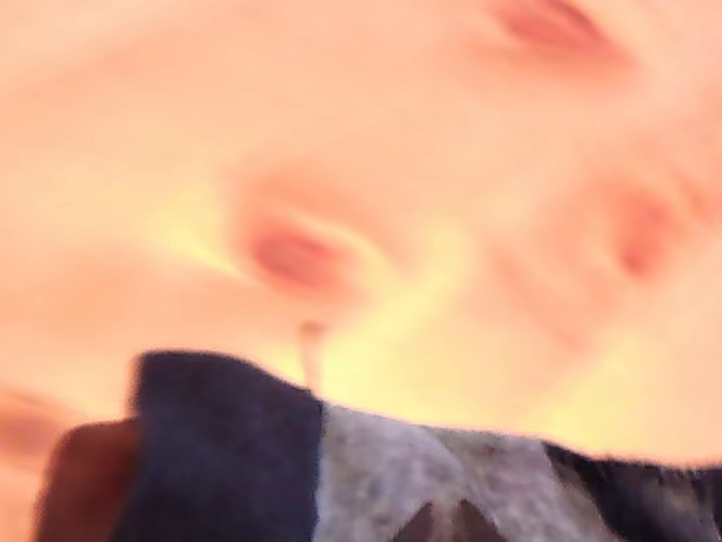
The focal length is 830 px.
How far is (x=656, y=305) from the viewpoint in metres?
0.228

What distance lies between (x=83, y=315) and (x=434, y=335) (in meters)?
0.079

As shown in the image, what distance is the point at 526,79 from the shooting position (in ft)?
0.833

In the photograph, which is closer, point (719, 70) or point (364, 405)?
point (364, 405)

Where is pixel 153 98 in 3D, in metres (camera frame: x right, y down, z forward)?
(-0.049, -0.041, 0.210)

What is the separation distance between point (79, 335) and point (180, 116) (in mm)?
62

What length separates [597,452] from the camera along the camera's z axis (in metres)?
0.197

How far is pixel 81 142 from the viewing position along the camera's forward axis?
199 millimetres

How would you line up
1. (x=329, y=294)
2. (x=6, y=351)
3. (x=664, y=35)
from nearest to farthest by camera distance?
(x=6, y=351)
(x=329, y=294)
(x=664, y=35)

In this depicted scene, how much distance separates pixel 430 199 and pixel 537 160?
0.039m

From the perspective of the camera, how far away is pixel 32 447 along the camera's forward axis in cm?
16.2

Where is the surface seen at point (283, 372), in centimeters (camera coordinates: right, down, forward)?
(-1.7, 2.2, 18.5)

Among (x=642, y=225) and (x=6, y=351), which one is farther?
(x=642, y=225)

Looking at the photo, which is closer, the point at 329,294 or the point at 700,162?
the point at 329,294

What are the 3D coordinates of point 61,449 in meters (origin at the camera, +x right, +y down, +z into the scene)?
(-0.057, 0.035, 0.163)

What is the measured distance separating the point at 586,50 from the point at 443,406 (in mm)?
138

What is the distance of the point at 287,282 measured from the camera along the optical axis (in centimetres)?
19.6

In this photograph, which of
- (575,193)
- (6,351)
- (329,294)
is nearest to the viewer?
(6,351)

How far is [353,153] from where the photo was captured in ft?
0.722

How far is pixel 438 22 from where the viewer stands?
0.833ft

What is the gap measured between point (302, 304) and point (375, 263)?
0.075 ft

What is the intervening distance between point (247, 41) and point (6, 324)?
0.099 metres

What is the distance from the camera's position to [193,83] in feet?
0.709
